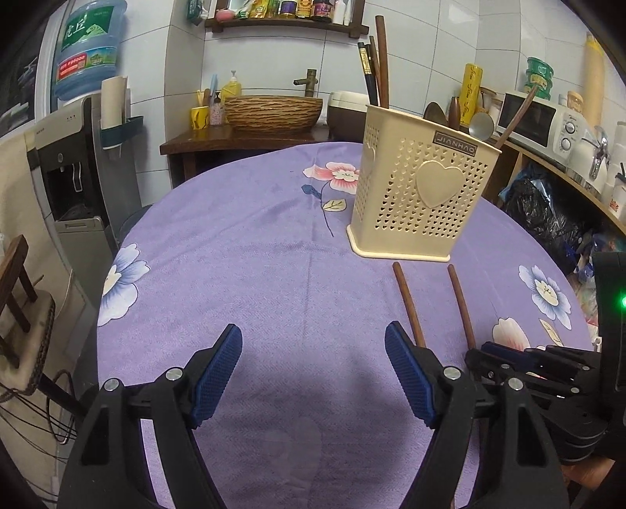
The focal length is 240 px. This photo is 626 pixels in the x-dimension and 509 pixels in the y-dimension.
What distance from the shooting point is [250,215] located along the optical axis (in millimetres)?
287

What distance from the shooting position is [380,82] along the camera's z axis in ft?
0.54

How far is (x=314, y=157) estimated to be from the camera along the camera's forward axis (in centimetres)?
49.0

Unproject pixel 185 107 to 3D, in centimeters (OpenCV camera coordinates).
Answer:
(-54.1, -65.5, 75.0)

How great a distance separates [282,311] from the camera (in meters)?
0.19

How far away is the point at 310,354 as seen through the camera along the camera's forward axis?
0.16 meters

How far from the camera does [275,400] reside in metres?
0.13

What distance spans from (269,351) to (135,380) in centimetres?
10.5

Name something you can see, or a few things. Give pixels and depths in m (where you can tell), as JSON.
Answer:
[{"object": "white microwave", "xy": [544, 123]}, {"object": "purple floral cloth", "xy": [243, 243], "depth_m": 0.245}, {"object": "woven basin", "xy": [273, 111], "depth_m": 0.655}, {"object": "water dispenser", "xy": [70, 156]}, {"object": "cream perforated plastic utensil holder", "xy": [421, 199], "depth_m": 0.210}]

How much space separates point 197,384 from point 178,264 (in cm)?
17.4

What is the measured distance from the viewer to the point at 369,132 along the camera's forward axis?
201 millimetres

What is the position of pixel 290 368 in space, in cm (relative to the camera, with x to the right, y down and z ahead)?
(-1.6, 7.1, 15.1)

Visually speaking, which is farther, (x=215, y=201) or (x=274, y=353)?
(x=215, y=201)

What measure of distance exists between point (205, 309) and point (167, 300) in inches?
1.52

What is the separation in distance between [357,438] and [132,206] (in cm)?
101.9

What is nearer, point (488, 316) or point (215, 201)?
point (488, 316)

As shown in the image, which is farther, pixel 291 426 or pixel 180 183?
pixel 180 183

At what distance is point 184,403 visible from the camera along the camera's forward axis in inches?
2.37
